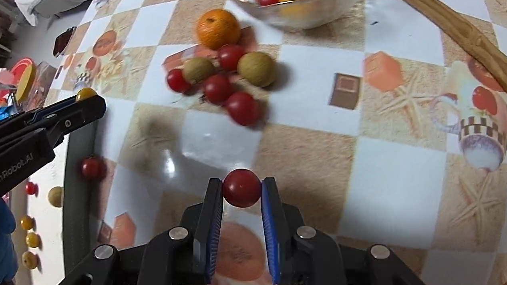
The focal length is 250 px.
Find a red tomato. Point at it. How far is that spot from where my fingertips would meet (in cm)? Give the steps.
Where the fingertips would meet: pixel (242, 191), depth ≈ 12.9 cm
Red tomato: pixel (242, 108), depth ≈ 16.2 cm
Forward = object depth - fingertip depth = 16.2 - 12.9 = 3.3 cm
Right of the fingertips ≈ 0.0 cm
Down from the fingertips ≈ -4.7 cm
Total distance = √(forward² + right² + down²) = √(3.3² + 0.0² + (-4.7)²) = 5.7 cm
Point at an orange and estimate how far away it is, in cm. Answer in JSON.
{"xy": [216, 27], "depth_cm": 18.0}
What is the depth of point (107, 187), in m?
0.211
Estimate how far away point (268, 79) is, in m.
0.167
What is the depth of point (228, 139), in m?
0.178
